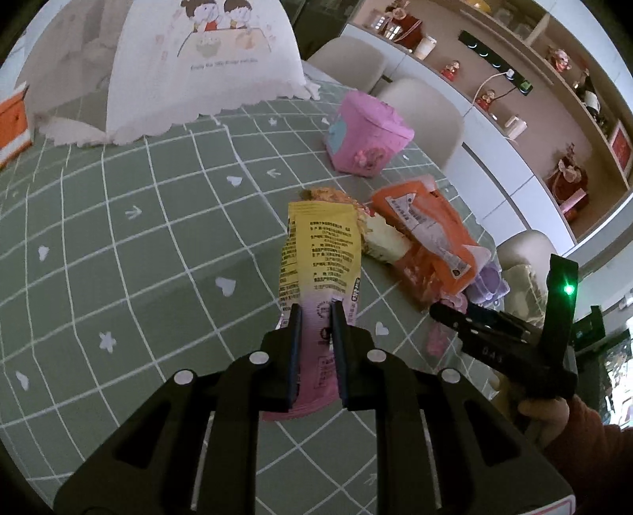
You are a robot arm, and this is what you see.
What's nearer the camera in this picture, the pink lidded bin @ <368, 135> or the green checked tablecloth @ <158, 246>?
green checked tablecloth

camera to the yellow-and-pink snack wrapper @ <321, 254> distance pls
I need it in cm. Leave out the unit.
12.8

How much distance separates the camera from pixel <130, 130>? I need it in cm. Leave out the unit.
18.4

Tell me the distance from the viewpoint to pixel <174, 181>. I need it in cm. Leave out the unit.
18.8

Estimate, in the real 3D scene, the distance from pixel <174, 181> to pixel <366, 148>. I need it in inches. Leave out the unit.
8.1

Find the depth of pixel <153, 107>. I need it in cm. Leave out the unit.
19.8

